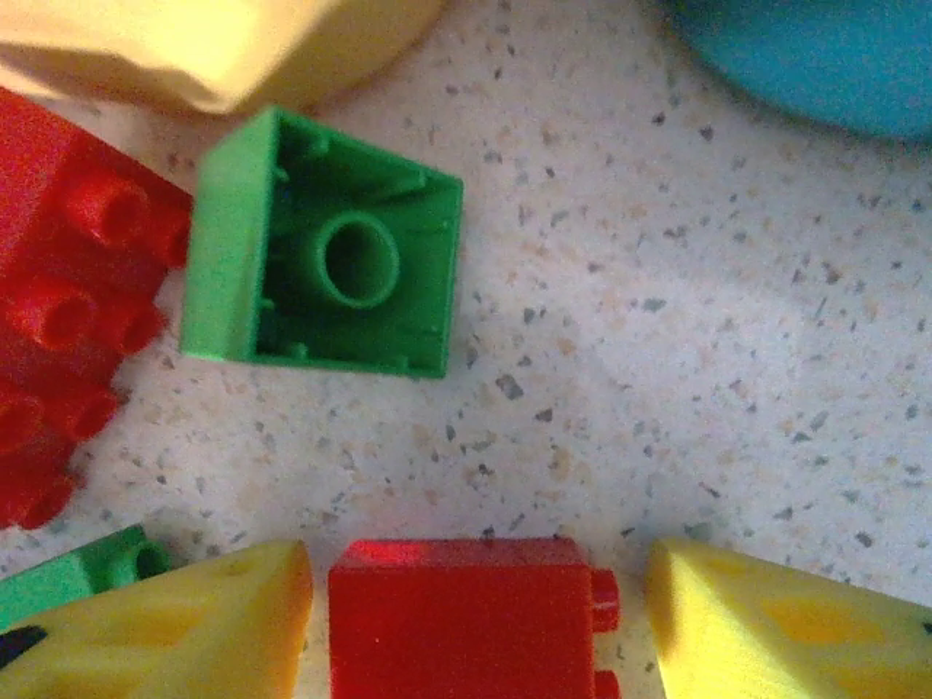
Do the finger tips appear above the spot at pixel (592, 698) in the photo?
Yes.
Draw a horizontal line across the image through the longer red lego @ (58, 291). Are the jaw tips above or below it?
In the image, the jaw tips are below the longer red lego @ (58, 291).
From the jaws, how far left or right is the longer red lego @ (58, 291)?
Something like 6cm to the left.
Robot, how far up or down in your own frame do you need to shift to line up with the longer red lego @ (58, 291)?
Target offset 5cm up.
